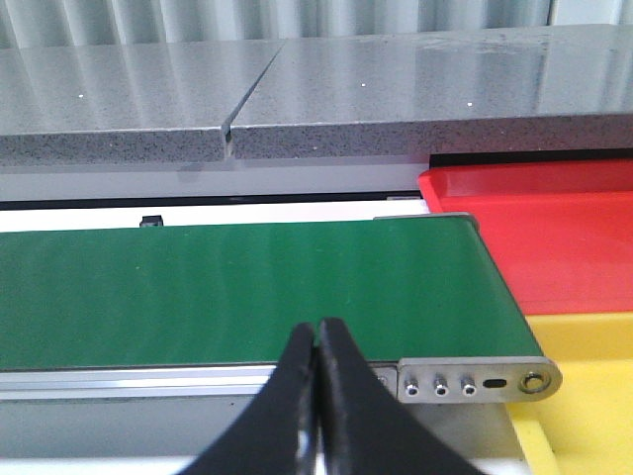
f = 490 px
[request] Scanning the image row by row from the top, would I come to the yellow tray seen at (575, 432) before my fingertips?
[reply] No
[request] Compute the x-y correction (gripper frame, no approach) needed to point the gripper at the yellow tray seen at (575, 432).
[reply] Right: 0.148 metres / down: 0.142 metres
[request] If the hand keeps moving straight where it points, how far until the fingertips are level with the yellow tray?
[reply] 0.129 metres
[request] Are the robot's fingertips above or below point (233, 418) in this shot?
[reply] Above
